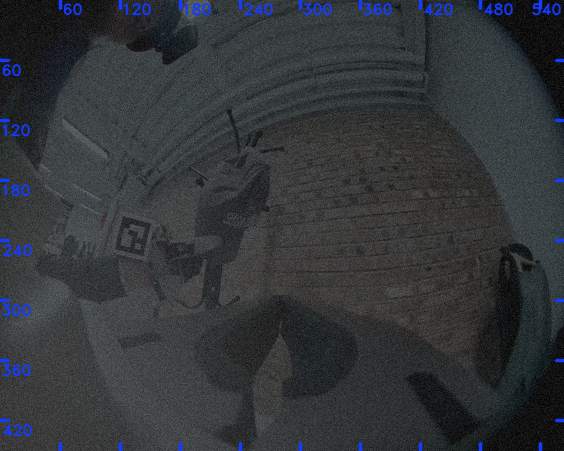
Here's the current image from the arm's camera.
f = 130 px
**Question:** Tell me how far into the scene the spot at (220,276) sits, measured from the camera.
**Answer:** 35.5 centimeters

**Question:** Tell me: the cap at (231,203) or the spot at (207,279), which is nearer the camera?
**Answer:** the cap at (231,203)

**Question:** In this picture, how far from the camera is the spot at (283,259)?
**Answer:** 60.0 centimeters

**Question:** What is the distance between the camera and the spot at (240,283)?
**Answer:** 63.4 centimeters

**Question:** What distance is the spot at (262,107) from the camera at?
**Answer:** 101.0 centimeters

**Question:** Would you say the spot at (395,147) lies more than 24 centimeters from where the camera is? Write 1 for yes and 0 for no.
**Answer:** 1

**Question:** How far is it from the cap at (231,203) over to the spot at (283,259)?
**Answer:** 43.1 centimeters

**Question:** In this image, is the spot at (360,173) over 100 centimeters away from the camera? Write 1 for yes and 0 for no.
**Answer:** 0

